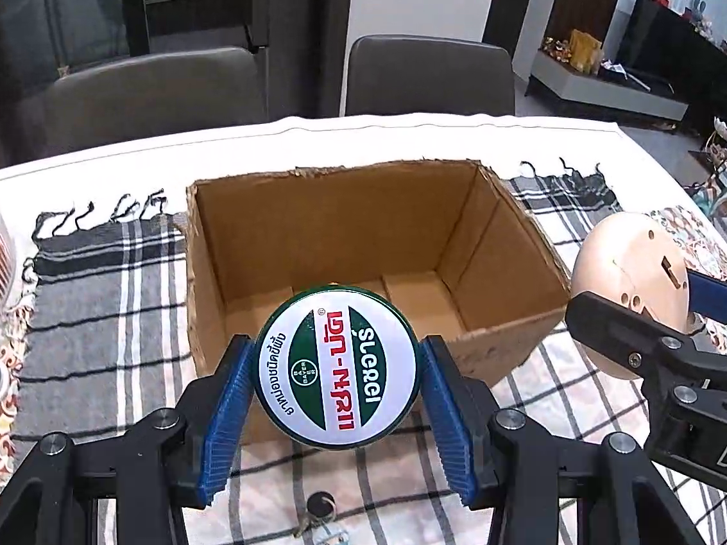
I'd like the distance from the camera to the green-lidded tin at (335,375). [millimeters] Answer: 103
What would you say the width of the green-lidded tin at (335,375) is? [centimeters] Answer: 4.5
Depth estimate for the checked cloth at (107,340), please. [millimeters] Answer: 326
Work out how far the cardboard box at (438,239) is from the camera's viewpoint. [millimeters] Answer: 367
